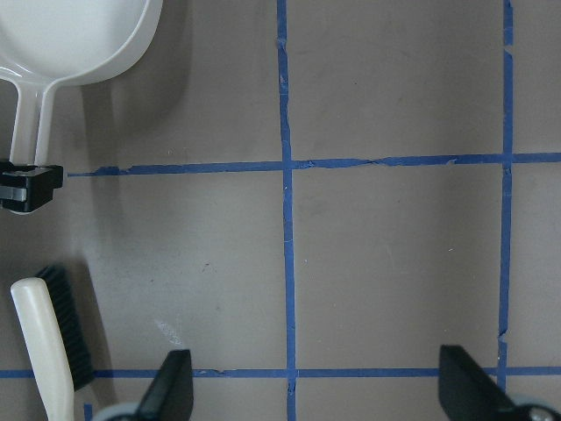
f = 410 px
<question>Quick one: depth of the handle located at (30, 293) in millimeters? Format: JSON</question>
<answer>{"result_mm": 419}</answer>
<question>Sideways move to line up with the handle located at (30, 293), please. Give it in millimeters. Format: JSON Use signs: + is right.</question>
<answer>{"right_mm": -273}</answer>
